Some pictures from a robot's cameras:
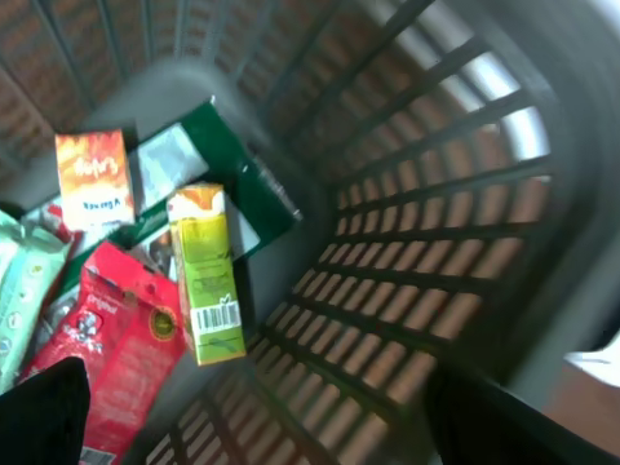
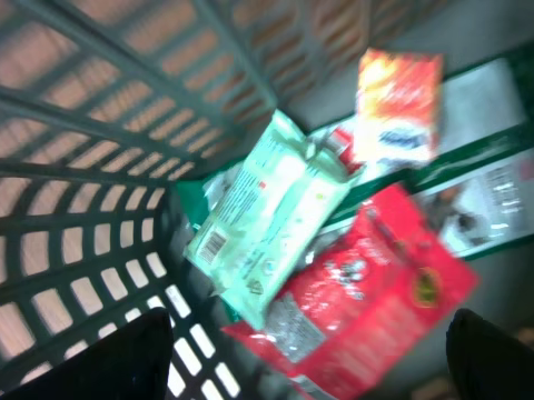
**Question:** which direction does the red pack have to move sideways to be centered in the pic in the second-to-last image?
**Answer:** Right.

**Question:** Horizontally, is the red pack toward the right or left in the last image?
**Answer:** Right.

